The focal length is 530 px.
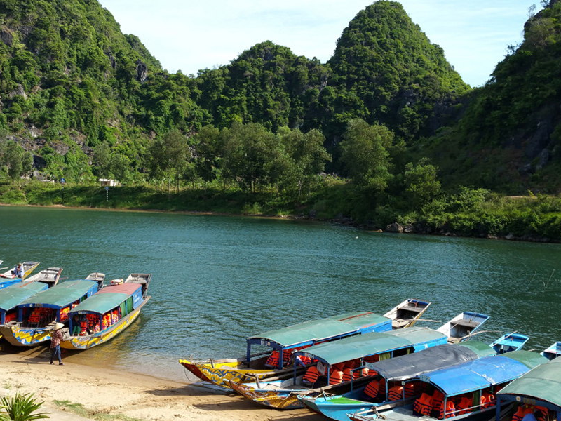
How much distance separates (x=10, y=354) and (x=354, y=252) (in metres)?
43.0

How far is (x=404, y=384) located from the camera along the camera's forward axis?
20.2 metres

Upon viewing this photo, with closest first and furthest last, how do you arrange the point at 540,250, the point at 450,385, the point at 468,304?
1. the point at 450,385
2. the point at 468,304
3. the point at 540,250

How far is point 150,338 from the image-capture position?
30860mm

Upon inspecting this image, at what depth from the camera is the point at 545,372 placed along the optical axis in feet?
64.7

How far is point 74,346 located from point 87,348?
1.15 meters

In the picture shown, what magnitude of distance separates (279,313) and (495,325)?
13.9 meters

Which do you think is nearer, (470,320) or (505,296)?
(470,320)

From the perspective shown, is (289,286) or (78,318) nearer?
(78,318)

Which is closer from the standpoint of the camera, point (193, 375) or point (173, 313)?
point (193, 375)

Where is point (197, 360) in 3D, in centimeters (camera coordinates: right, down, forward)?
(-435, 782, 2747)

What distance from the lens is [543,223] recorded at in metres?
79.1

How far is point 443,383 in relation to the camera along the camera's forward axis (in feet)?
62.0

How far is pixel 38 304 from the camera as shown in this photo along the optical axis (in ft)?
92.1

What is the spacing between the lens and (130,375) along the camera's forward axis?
82.7ft

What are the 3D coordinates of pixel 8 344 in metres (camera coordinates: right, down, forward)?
(-14.94, 7.39, 27.90)

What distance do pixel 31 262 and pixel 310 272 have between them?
25262 mm

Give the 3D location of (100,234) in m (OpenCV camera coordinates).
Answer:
(-25.05, 3.29, 72.01)

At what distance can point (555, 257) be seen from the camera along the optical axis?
6323 centimetres

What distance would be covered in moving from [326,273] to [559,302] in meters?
18.8

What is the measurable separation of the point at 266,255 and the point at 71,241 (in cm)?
2495

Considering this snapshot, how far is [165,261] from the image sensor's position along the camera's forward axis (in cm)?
5433

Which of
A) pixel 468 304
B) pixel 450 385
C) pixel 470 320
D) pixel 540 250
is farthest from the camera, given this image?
pixel 540 250
